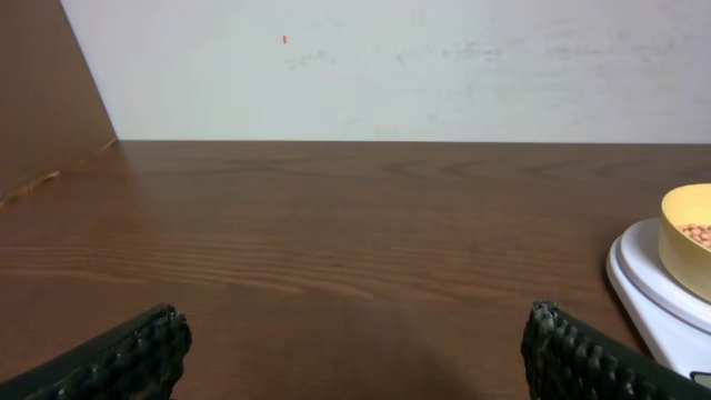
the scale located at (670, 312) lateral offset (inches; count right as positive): +9
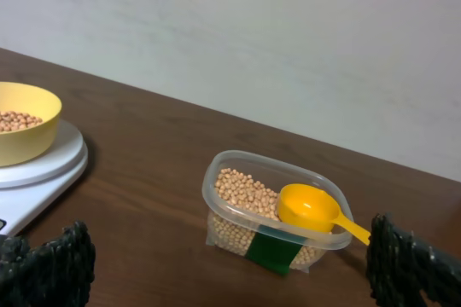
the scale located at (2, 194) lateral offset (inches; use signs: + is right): -9
